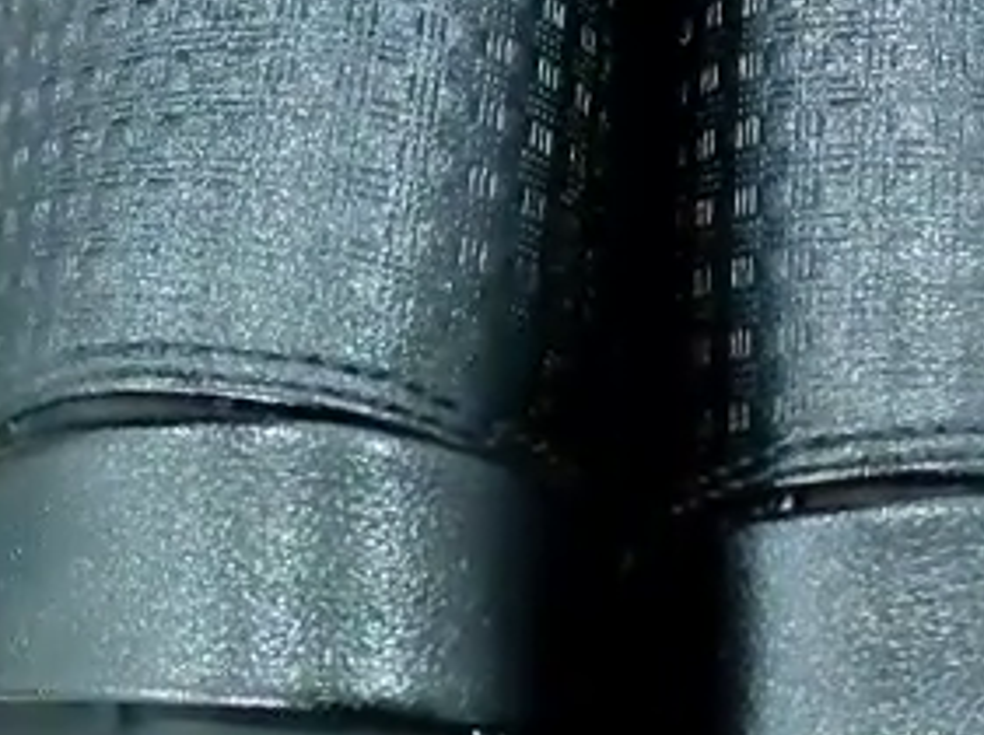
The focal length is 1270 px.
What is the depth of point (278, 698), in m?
0.098
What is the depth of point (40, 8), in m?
0.107
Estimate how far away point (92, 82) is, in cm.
10.5
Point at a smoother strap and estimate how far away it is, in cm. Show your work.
Position in the image: (204, 565)
Edges: (207, 705), (210, 425)
Apparent span = √((210 − 207)² + (705 − 425)²) = 280 px
Actual span ≈ 2.3 cm
Distance = focal length × actual span ÷ apparent span = 1270 × 2.3 ÷ 280 = 10.4 cm
